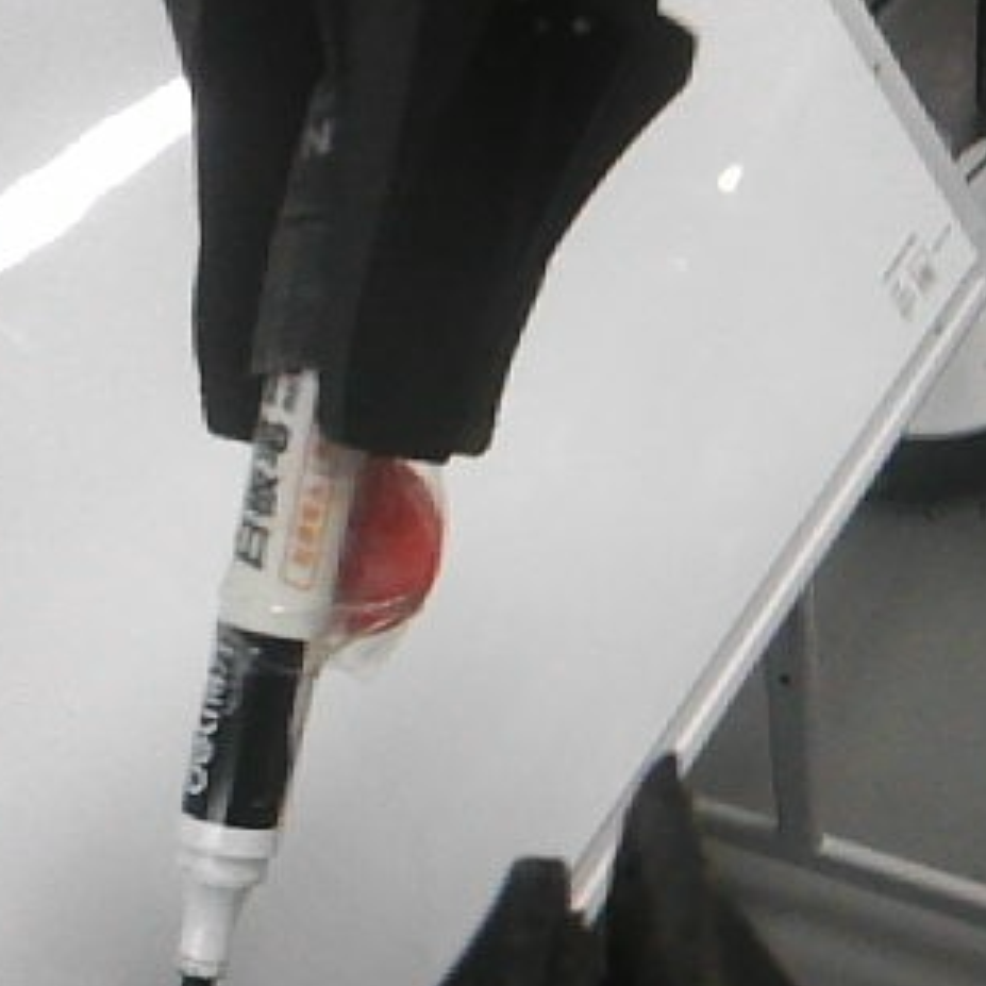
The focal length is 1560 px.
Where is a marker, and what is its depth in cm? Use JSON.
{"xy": [279, 591], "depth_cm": 21.0}
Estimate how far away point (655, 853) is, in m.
0.116
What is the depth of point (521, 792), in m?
0.515
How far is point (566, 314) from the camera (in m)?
0.552
